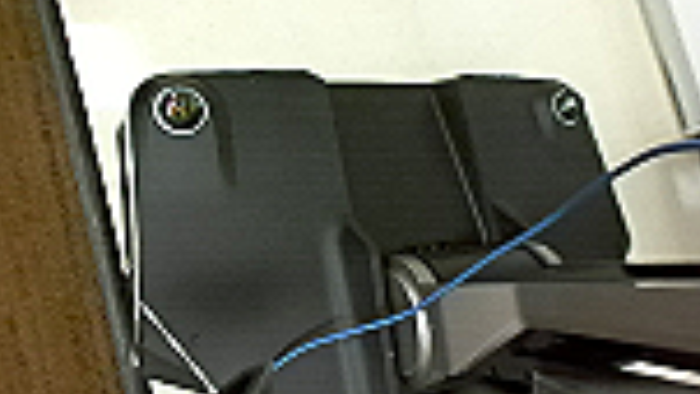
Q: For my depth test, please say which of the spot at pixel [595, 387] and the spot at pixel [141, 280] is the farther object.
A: The spot at pixel [141, 280] sits farther back.
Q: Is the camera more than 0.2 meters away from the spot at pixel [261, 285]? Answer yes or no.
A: yes
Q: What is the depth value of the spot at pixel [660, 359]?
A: Depth: 0.242 meters.
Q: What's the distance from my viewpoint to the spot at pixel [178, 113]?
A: Its depth is about 0.428 meters.
